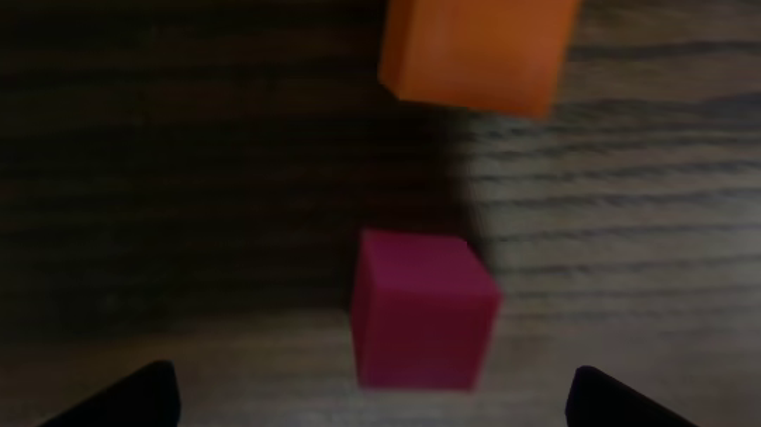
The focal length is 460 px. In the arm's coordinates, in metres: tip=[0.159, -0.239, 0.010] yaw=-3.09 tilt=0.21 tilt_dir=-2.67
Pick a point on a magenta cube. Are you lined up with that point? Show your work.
Magenta cube: pixel (422, 309)
Going straight down, the gripper lands at: (368, 394)
Gap right in the picture ≈ 0.010 m
Gap up in the picture ≈ 0.022 m
Picture right, in the arm's axes = (cos(yaw), sin(yaw)) = (cos(-3.09), sin(-3.09)) = (-0.999, -0.052)
Picture up, in the arm's axes = (-sin(yaw), cos(yaw)) = (0.052, -0.999)
Move = gap right × picture right + gap up × picture up = 0.010 × (-0.999, -0.052) + 0.022 × (0.052, -0.999) = (-0.009, -0.022) m
Target = tip + move = (0.159, -0.239) + (-0.009, -0.022) = (0.150, -0.261) m
Length of the move = √((-0.009)² + (-0.022)²) = 0.024 m
Lined up (within 0.02 m)? 0.024 ≥ 0.02, so no
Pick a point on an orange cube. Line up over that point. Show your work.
Orange cube: pixel (483, 35)
Going straight down, the gripper lands at: (368, 394)
Gap right in the picture ≈ 0.018 m
Gap up in the picture ≈ 0.069 m
Picture right, in the arm's axes = (cos(yaw), sin(yaw)) = (cos(-3.09), sin(-3.09)) = (-0.999, -0.052)
Picture up, in the arm's axes = (-sin(yaw), cos(yaw)) = (0.052, -0.999)
Move = gap right × picture right + gap up × picture up = 0.018 × (-0.999, -0.052) + 0.069 × (0.052, -0.999) = (-0.014, -0.070) m
Target = tip + move = (0.159, -0.239) + (-0.014, -0.070) = (0.145, -0.309) m
Length of the move = √((-0.014)² + (-0.070)²) = 0.071 m
Already lined up (within 0.02 m)? 0.071 ≥ 0.02, so no
